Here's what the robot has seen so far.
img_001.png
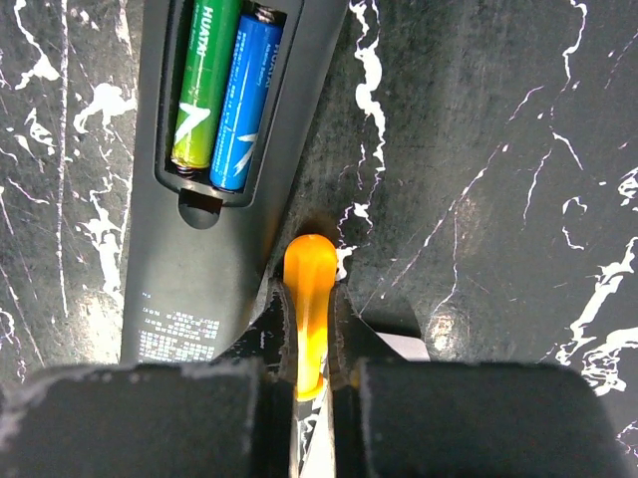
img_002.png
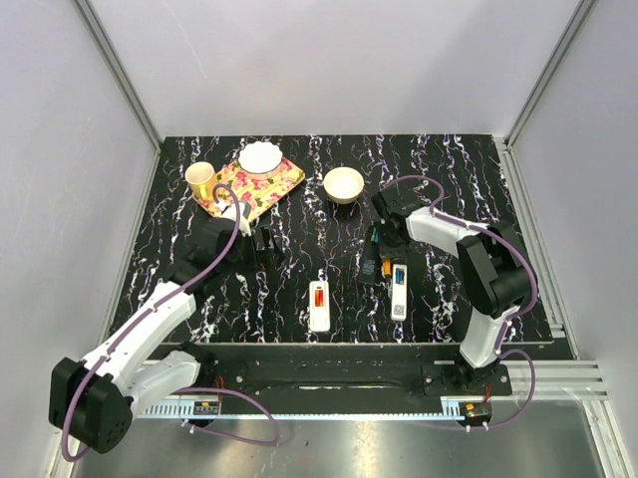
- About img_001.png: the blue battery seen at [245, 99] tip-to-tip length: 1.7in
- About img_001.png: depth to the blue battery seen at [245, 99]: 3.8in
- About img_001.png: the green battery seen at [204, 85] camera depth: 3.7in
